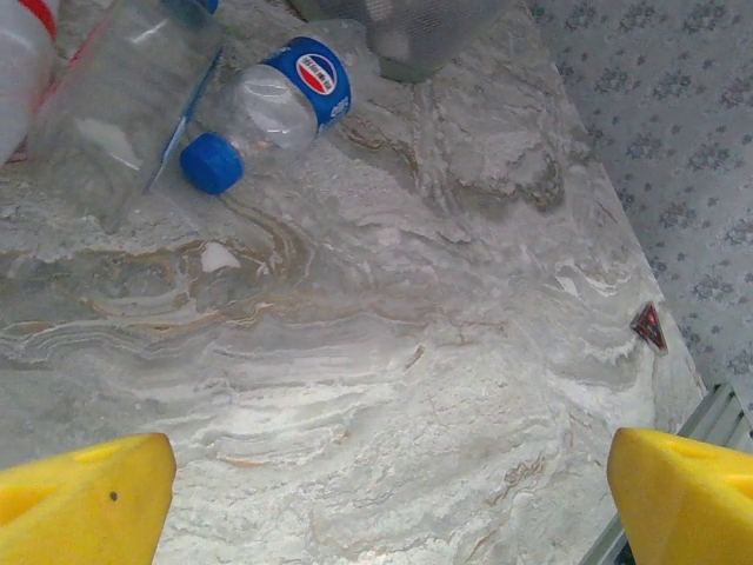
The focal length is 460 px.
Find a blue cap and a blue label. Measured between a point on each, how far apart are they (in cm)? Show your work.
Blue cap: at (210, 161), depth ≈ 24.4 cm
Blue label: at (307, 61), depth ≈ 27.7 cm
Offset across the image ≈ 8.3 cm
Depth offset = 27.7 - 24.4 = 3.3 cm
Distance = √(offset across the image² + depth offset²) = √(8.3² + 3.3²) = 8.9 cm
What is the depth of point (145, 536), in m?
0.083
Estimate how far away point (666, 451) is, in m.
0.077
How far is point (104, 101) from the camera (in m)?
0.203
